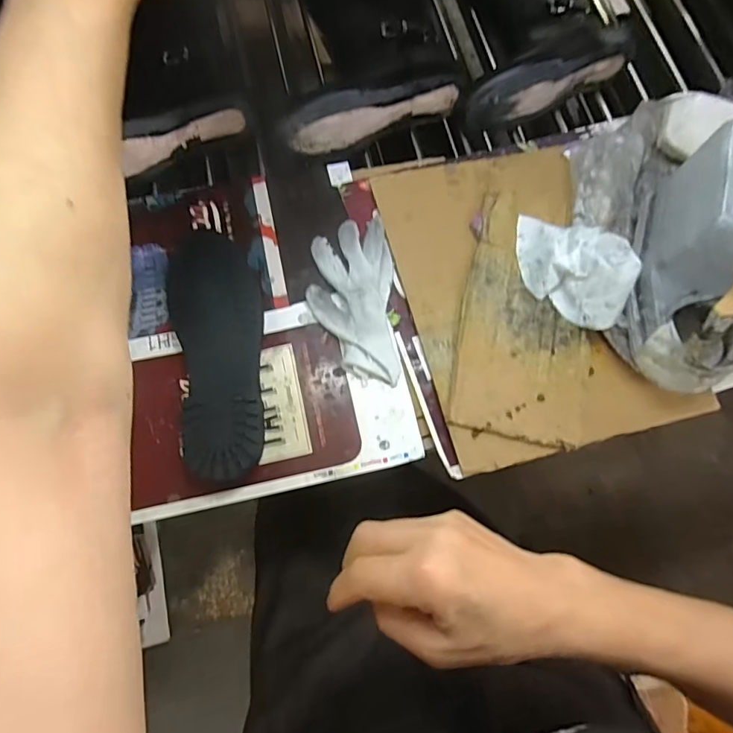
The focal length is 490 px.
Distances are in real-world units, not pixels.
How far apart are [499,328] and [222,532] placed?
87.9cm

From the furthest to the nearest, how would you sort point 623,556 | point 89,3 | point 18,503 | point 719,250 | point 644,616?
1. point 623,556
2. point 719,250
3. point 644,616
4. point 89,3
5. point 18,503

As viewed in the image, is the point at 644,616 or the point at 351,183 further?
the point at 351,183

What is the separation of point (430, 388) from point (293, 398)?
128mm

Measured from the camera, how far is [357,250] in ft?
1.606

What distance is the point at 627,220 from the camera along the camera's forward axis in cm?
52.0

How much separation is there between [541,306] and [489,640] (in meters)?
0.321

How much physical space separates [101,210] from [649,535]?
1329mm

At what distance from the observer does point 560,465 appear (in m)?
1.210

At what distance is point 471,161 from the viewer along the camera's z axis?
0.548m

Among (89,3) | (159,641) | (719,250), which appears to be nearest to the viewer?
(89,3)

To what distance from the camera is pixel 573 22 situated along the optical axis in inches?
24.33

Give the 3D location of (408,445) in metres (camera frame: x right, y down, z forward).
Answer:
(0.038, 0.070, 0.445)

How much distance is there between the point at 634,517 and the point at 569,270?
0.952 meters

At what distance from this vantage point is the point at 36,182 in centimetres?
16.3

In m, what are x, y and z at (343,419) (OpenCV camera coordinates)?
(-0.022, 0.047, 0.448)

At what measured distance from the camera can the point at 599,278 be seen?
454mm

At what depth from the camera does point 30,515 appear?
132 millimetres

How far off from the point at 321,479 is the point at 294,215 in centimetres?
27.2

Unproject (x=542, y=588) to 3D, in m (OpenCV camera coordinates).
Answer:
(0.094, 0.118, 0.269)

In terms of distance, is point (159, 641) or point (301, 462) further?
point (159, 641)

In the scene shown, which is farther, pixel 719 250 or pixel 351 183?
pixel 351 183

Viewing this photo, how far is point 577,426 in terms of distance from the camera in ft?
1.486
